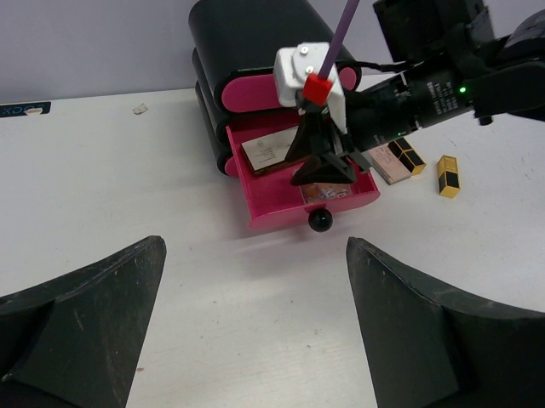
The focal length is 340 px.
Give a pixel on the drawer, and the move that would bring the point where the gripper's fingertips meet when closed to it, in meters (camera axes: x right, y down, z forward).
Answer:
(271, 194), offset (0.012, -0.034, 0.296)

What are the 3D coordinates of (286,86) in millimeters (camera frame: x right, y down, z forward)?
(15, -91, 252)

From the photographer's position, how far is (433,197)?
53.4 centimetres

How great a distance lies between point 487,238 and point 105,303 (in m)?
0.548

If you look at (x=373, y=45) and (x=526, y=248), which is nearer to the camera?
(x=526, y=248)

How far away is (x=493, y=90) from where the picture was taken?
0.243 meters

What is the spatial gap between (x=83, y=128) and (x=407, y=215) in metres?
0.545

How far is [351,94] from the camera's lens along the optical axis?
31.8 cm

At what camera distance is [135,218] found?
1.528 feet

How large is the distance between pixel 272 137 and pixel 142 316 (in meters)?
0.368

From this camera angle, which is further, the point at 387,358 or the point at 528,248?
the point at 528,248

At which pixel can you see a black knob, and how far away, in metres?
(320, 221), 0.410 metres

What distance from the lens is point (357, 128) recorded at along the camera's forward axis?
0.314 m

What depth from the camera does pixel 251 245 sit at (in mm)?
456

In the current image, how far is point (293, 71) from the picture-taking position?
0.254 metres

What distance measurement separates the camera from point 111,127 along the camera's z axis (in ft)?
1.854

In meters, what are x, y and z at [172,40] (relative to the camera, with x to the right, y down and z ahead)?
(-0.158, -0.282, 0.560)

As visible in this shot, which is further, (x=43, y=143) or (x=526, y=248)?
(x=43, y=143)

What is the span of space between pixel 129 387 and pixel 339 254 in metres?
0.373
